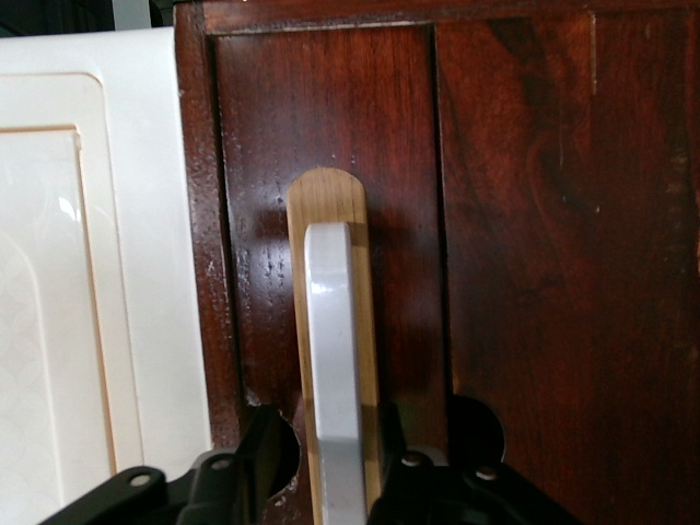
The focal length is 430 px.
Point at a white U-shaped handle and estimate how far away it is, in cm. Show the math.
Pixel: (326, 241)
Endpoints: (312, 375), (358, 373)
Size in pixels = sqrt((358 - 312)**2 + (375 - 373)**2) = 46 px
Physical size ~ 1.4 cm
Depth = focal length * physical size / size in pixels = 430 * 1.4 / 46 = 13.1 cm
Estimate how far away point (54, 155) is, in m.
0.156
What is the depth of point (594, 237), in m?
0.155
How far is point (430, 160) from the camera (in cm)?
15.3
